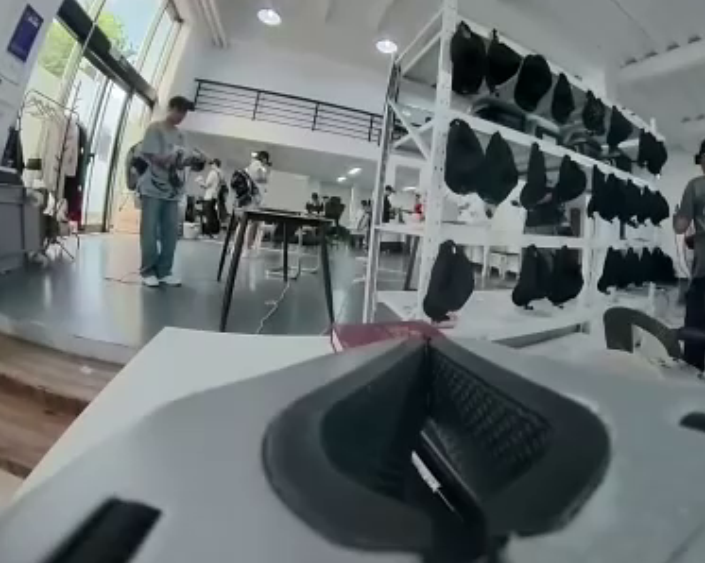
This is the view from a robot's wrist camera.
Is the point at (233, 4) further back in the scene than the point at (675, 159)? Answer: Yep.
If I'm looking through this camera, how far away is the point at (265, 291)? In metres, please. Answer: 2.57 m.
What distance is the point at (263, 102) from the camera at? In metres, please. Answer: 5.16 m.
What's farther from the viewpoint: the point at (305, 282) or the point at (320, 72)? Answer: The point at (320, 72).
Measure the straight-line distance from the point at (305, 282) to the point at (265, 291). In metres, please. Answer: 0.53 m.
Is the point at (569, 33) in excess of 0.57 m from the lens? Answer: Yep.
